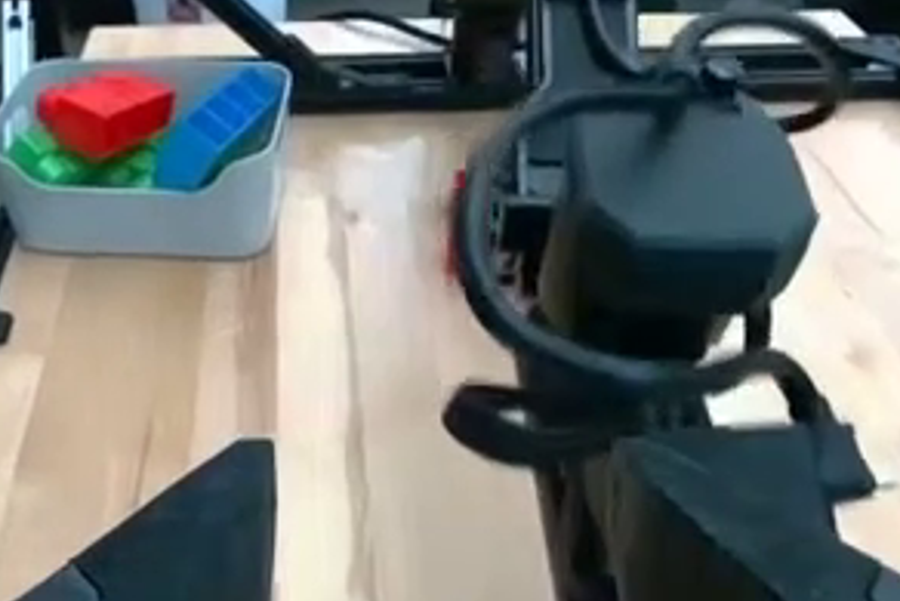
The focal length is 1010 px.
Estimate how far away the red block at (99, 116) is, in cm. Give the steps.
Actual span ≈ 8.5 cm
Opposite edges: (53, 132), (172, 92)
Span in pixels = √((172 - 53)² + (132 - 92)²) = 126 px
Distance from the camera = focal length · actual span / span in pixels = 1010 · 8.5 / 126 = 68.1 cm
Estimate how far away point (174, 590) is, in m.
0.07
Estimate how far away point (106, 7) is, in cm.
248.9
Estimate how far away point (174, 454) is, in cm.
54.1
